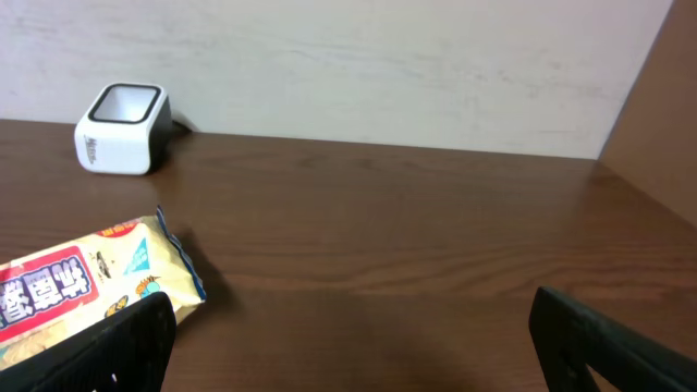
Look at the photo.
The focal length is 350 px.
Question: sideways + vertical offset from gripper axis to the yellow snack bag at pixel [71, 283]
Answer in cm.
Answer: 18.1 centimeters to the left; 7.8 centimeters down

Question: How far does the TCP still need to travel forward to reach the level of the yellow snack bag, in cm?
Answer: 11.2 centimeters

